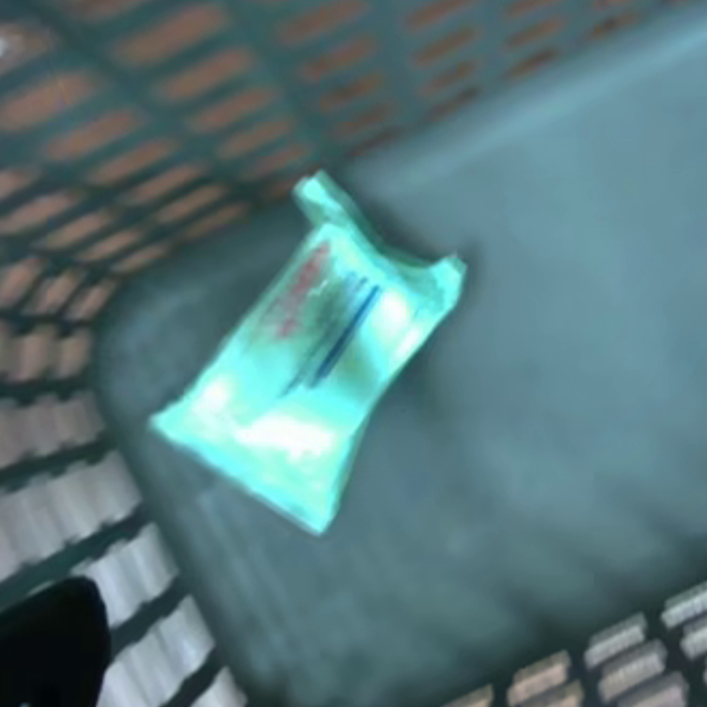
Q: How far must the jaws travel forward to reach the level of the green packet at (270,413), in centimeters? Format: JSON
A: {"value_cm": 18.2}
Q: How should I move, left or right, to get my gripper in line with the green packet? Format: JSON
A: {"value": "left"}
